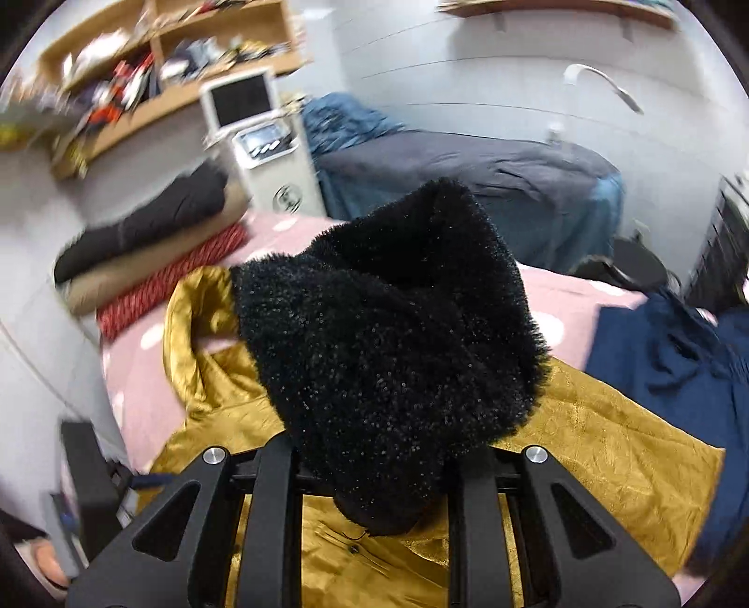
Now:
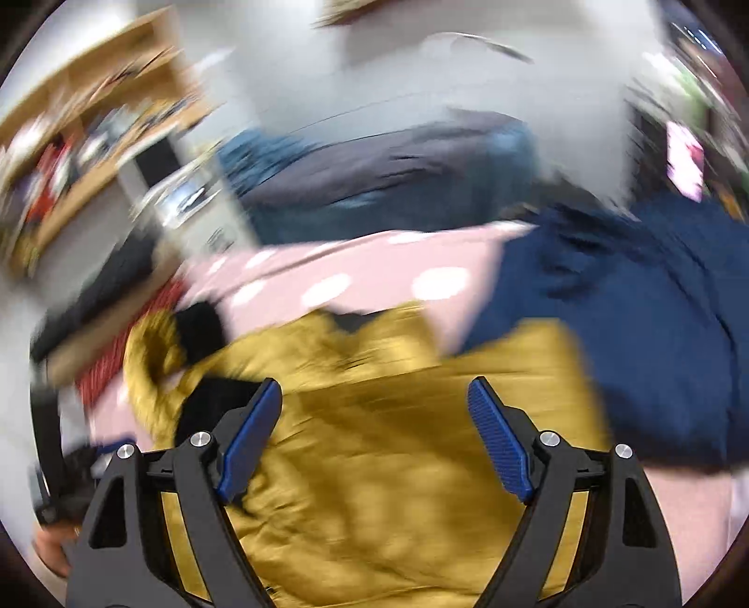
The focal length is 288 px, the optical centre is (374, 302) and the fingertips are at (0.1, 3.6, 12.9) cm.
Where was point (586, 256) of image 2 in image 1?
[683, 361]
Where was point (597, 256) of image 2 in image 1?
[689, 362]
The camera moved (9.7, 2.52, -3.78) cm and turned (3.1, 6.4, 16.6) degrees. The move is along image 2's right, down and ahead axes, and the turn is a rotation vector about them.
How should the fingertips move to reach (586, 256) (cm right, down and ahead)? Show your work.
Match in image 1: (683, 361)
Lens distortion: too large to triangulate
Depth ~ 23.7 cm
Right of the camera ~ 22.2 cm
Down from the camera ~ -4.8 cm
From the fingertips = (right, down, depth) - fingertips = (22.2, -4.8, 23.7) - (0.1, 3.6, 12.9) = (22.1, -8.4, 10.8) cm
Between the fingers? no
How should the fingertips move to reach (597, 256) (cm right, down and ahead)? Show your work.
Match in image 1: (689, 362)
Lens distortion: too large to triangulate
Depth ~ 23.1 cm
Right of the camera ~ 23.3 cm
Down from the camera ~ -4.8 cm
From the fingertips = (right, down, depth) - fingertips = (23.3, -4.8, 23.1) - (0.1, 3.6, 12.9) = (23.2, -8.4, 10.2) cm
Between the fingers? no
